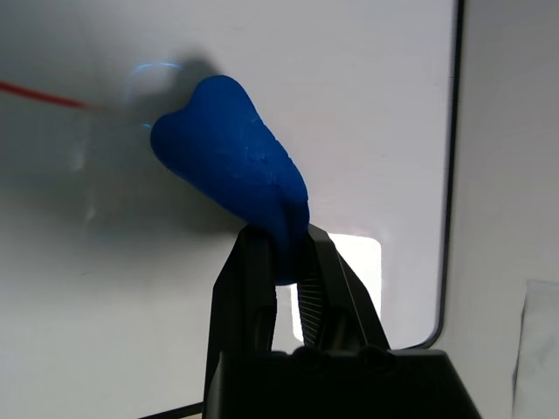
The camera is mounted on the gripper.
is the point at (266, 367) more distant from the lens than the point at (184, 133)
Answer in JSON.
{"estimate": false}

Please compare the point at (226, 365) and the point at (214, 132) and say which is nearer to the camera. Answer in JSON.
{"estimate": "point at (226, 365)"}

Less than 6.7 cm between the lens and the blue eraser at (231, 170)? Answer in JSON.
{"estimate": false}

Is the point at (86, 214) further away from the camera than the point at (268, 227)? Answer in JSON.
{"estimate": true}

Quick one: depth of the point at (60, 285) in centimeters? Answer in JSON.
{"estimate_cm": 14}

What distance separates the point at (266, 367) from the blue eraser at (231, 170) in centimeters? Answer in JSON.
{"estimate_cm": 7}

Measure the straight-line distance from the point at (86, 214) to the point at (184, 133). (in centimeters) Answer in JSON.
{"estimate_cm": 6}

